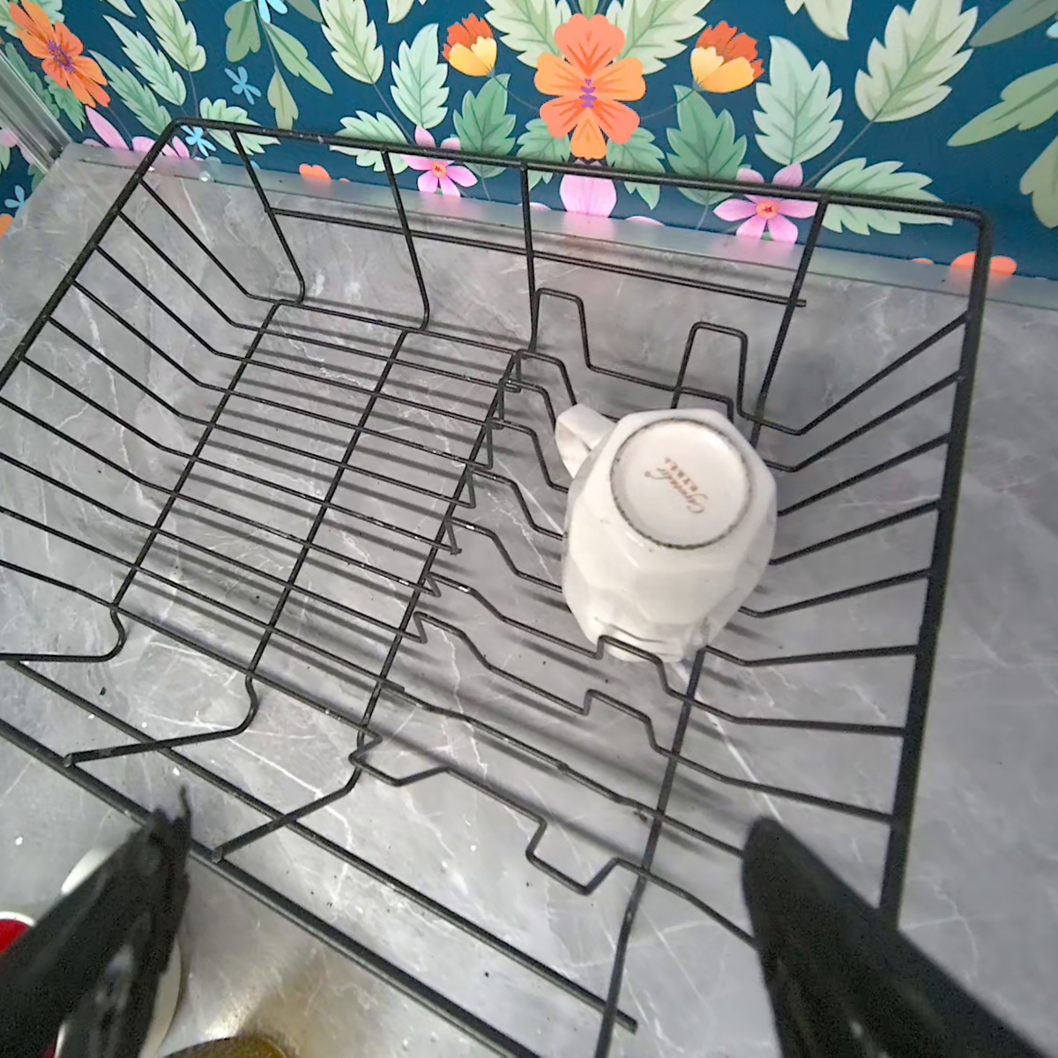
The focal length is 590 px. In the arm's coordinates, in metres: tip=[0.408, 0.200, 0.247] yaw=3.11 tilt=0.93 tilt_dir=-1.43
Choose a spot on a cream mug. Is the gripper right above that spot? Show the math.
Cream mug: pixel (659, 532)
Where the gripper would land: (554, 824)
Error right in the picture ≈ 0.050 m
Error up in the picture ≈ 0.084 m
Picture right, in the arm's axes = (cos(yaw), sin(yaw)) = (cos(3.11), sin(3.11)) = (-1.000, 0.032)
Picture up, in the arm's axes = (-sin(yaw), cos(yaw)) = (-0.032, -1.000)
Move = error right * picture right + error up * picture up = 0.050 * (-1.000, 0.032) + 0.084 * (-0.032, -1.000) = (-0.053, -0.082) m
Goal = tip + move = (0.408, 0.200) + (-0.053, -0.082) = (0.355, 0.118) m
Length of the move = sqrt((-0.053)^2 + (-0.082)^2) = 0.098 m
Lined up (within 0.02 m)? 0.098 >= 0.02, so no
